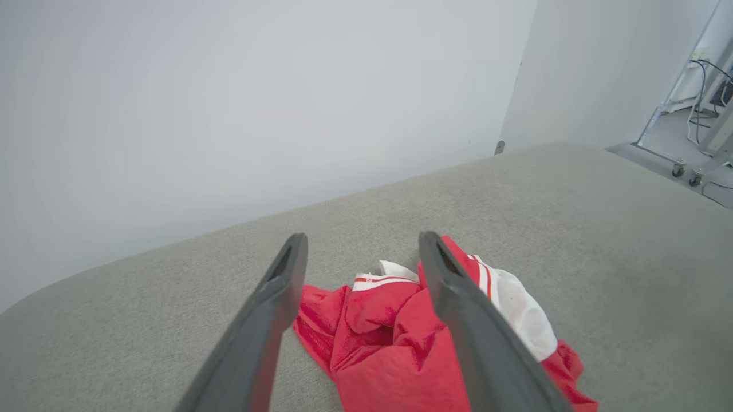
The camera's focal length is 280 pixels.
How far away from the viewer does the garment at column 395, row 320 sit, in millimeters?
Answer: 217 millimeters
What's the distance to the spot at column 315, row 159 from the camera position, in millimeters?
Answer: 559 millimeters
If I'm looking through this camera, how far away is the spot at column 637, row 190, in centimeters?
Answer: 45.4 centimeters
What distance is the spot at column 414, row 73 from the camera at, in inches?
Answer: 21.9 inches
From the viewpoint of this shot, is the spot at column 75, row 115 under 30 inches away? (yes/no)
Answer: yes
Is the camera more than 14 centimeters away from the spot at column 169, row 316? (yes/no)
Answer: yes
